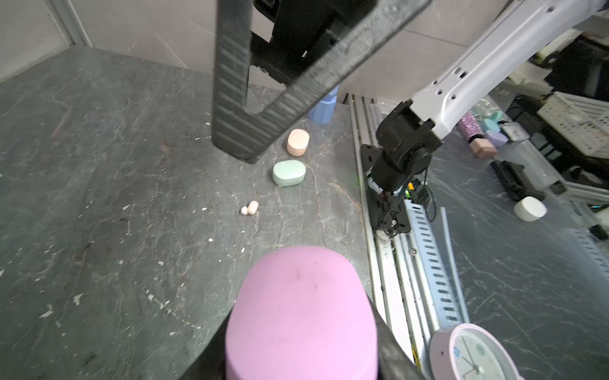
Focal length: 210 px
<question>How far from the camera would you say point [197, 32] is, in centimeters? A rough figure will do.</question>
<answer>Approx. 55 cm</answer>
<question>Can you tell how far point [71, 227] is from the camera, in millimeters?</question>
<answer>Approx. 278 mm</answer>
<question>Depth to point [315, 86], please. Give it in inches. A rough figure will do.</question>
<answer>Approx. 3 in</answer>
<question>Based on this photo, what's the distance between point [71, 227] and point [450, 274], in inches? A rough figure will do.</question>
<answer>Approx. 22 in</answer>
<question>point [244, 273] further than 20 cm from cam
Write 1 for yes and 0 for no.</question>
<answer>1</answer>
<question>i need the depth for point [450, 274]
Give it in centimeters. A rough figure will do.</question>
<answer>Approx. 34 cm</answer>
